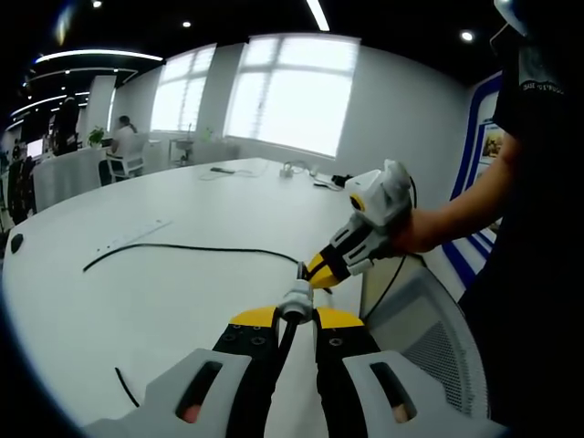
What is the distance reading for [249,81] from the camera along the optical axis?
235.5 centimetres

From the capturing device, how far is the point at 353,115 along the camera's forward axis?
2.028 meters

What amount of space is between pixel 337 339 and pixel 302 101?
107.26 inches

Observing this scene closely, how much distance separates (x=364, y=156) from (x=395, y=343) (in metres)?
2.249

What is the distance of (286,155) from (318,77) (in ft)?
3.997

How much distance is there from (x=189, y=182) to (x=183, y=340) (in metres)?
0.876

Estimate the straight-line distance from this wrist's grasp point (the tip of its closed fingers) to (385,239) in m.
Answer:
0.161

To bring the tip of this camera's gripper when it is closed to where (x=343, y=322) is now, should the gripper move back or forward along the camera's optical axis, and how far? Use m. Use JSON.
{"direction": "back", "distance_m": 0.027}

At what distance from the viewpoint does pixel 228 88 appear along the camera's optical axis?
2.447 meters

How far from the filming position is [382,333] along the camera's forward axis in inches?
11.59

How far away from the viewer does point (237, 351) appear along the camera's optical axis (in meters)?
0.064

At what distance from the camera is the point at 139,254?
1.148ft

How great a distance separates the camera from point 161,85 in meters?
2.802

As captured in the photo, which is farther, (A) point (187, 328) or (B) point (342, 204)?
(B) point (342, 204)

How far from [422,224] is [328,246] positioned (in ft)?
0.470

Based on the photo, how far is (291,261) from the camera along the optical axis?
489 millimetres

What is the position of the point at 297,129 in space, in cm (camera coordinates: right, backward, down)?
(3.4, -238.4, -124.4)

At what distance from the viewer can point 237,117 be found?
261.3 centimetres

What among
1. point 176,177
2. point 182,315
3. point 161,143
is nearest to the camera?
point 182,315

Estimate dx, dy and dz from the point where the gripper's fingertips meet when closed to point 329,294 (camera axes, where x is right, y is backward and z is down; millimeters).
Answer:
(73, -286, 101)

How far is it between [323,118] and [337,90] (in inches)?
17.04

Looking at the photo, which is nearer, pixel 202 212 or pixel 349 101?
pixel 202 212

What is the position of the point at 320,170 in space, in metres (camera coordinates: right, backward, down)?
(0.327, -2.418, -0.667)

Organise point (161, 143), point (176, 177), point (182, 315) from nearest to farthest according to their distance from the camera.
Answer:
point (182, 315) → point (176, 177) → point (161, 143)

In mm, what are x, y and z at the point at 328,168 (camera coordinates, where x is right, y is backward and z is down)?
(426, -2365, -680)

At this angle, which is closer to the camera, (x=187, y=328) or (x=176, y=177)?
(x=187, y=328)

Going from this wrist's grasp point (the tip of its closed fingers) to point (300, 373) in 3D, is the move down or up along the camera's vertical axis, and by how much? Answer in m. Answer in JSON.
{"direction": "down", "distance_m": 0.167}
